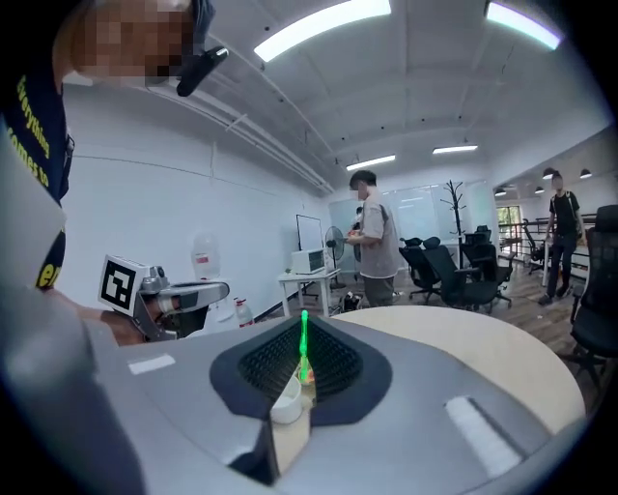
1. Quick one: depth of point [343, 180]?
4.46 m.
2. Calculate the distance from point [343, 180] to point [367, 114].
2.18 m.
3. Which is nearer to the camera, would you say: point [289, 118] or point [324, 226]?
Point [289, 118].
